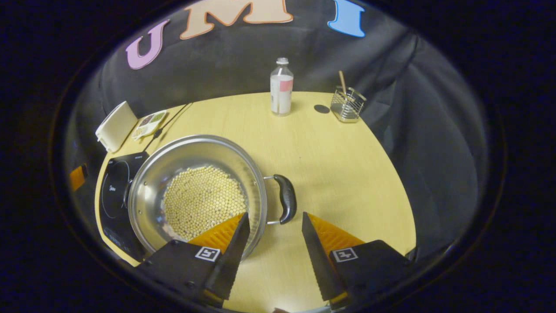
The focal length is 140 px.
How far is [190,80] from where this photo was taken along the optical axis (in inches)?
15.06

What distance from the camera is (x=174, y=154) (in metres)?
0.23

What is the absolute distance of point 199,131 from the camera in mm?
360

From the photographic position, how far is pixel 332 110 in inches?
17.05

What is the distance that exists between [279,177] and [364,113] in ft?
2.25

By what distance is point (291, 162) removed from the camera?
305 millimetres

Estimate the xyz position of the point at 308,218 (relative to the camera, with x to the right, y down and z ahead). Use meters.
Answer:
(0.031, 0.072, 0.129)

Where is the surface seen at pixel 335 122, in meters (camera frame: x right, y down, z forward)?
(0.181, -0.121, 0.404)

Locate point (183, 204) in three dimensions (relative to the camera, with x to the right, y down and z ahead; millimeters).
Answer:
(-193, 110, 224)

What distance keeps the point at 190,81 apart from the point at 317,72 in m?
0.49

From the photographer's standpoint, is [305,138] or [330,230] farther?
[305,138]

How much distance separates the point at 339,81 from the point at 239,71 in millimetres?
405

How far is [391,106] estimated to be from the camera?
1.743 feet

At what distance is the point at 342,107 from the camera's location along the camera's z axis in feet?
1.24

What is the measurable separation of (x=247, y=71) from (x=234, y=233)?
0.53 metres

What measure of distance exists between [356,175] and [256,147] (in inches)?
9.71

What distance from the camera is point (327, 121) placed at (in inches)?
15.96

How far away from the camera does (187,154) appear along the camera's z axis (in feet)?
0.81

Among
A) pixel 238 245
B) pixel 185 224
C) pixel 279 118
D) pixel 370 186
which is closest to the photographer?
pixel 238 245

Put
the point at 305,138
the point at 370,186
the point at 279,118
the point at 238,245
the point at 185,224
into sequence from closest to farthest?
the point at 238,245 < the point at 185,224 < the point at 370,186 < the point at 305,138 < the point at 279,118

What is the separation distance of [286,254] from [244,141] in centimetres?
29.4

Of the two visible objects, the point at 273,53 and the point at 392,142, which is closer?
the point at 273,53
